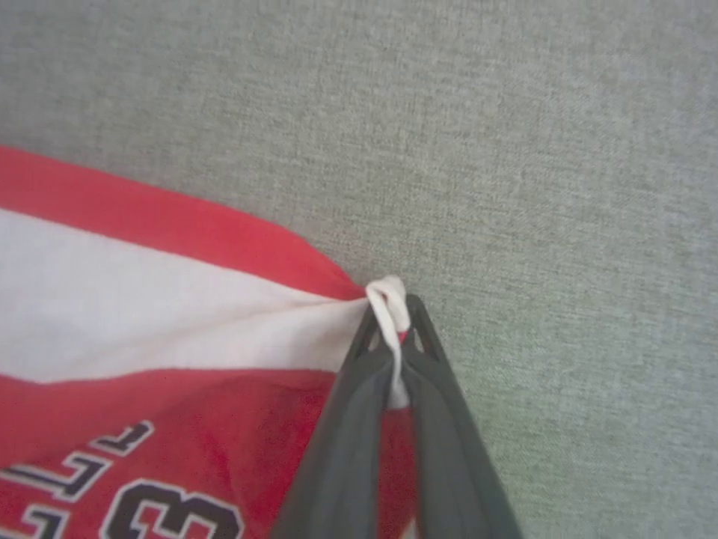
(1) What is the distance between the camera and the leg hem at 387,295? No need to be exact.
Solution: That's 9 centimeters.
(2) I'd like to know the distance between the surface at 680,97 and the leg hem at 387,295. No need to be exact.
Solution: Somewhere around 11 centimeters.
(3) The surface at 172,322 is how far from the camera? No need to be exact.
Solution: About 10 centimeters.
